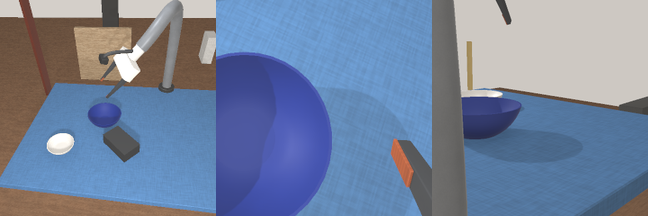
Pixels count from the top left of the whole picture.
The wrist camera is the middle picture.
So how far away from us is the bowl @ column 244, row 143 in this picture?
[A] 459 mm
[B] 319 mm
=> B
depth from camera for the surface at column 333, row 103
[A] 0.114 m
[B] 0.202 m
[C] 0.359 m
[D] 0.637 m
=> C
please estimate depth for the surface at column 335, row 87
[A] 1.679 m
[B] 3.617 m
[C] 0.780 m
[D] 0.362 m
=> D
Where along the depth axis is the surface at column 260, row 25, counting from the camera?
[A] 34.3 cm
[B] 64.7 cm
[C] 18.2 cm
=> A
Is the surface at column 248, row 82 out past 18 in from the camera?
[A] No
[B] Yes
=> A
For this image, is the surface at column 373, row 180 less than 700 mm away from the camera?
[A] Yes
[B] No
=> A
